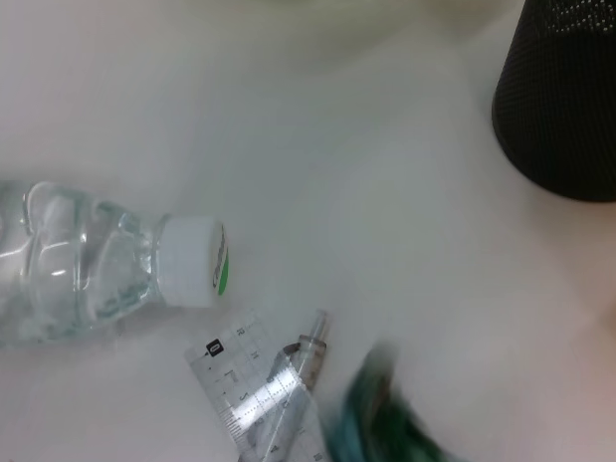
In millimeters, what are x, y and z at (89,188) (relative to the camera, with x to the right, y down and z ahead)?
(-94, -18, 262)

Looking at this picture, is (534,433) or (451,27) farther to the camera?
(451,27)

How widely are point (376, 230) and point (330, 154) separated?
0.132 ft

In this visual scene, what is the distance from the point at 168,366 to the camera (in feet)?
0.751

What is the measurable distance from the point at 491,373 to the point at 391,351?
0.036m

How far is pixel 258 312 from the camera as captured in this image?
0.234 metres

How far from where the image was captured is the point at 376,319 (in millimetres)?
229

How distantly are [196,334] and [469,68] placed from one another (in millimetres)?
164

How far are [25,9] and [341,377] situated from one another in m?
0.241

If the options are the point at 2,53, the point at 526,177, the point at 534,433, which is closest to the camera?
the point at 534,433

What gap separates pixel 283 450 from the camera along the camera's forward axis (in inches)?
8.24

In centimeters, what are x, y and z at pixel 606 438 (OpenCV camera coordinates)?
(10.2, 7.1, 20.6)

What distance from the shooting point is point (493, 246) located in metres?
0.236

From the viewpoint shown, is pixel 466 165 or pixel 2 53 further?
pixel 2 53

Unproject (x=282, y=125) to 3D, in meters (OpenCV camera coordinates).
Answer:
(-0.011, -0.046, 0.266)

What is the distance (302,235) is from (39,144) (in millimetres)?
127

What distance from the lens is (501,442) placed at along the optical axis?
20.8 centimetres

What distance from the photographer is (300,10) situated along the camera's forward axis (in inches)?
11.41

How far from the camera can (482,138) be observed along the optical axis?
0.255 metres

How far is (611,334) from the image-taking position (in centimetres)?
21.9

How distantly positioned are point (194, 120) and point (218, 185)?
0.035 metres

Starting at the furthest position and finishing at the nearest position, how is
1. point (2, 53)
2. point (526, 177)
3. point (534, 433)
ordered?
point (2, 53), point (526, 177), point (534, 433)

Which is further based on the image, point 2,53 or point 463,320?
point 2,53
